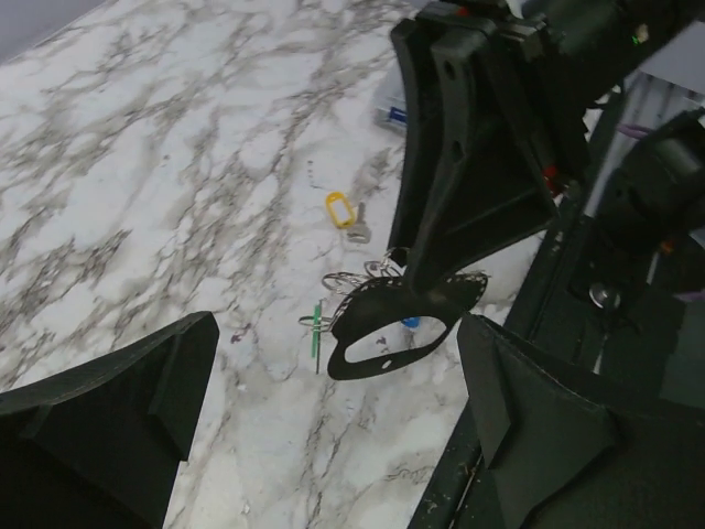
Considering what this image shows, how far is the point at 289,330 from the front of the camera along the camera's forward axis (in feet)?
1.337

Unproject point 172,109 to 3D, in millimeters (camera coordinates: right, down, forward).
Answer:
(-231, -201, 539)

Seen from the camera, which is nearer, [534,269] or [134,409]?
[134,409]

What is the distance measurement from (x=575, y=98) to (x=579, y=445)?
0.160 metres

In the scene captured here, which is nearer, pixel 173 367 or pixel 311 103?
pixel 173 367

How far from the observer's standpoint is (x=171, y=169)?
49.3 centimetres

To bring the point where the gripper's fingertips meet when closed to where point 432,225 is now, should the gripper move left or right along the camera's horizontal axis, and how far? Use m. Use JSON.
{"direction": "right", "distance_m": 0.043}

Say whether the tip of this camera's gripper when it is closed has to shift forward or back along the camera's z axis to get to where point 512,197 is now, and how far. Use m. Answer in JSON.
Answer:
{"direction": "forward", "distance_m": 0.054}

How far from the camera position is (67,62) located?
22.52 inches

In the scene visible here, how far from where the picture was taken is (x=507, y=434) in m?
0.106

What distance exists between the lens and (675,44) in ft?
1.901

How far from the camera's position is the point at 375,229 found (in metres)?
0.469

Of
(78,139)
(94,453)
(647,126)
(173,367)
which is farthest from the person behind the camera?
(647,126)

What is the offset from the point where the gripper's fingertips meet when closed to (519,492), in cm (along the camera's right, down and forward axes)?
(4.4, 3.2, -5.1)

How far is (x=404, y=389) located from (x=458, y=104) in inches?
10.97

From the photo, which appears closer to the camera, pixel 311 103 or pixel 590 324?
pixel 590 324

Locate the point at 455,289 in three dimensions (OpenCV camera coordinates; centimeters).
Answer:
(6.5, 1.3, 28.3)

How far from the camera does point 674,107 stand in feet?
1.964

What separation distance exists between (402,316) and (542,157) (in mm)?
112

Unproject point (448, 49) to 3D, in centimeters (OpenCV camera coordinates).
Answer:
(3.4, -8.2, 15.9)

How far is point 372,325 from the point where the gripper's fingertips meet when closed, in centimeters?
9.0

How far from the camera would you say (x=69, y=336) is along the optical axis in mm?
391

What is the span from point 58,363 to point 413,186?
354 millimetres

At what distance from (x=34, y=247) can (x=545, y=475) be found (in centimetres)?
50.8

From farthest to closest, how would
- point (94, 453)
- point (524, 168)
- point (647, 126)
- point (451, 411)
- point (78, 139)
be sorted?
point (647, 126), point (78, 139), point (451, 411), point (524, 168), point (94, 453)

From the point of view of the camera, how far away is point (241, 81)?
0.572 meters

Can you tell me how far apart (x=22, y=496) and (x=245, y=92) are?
572mm
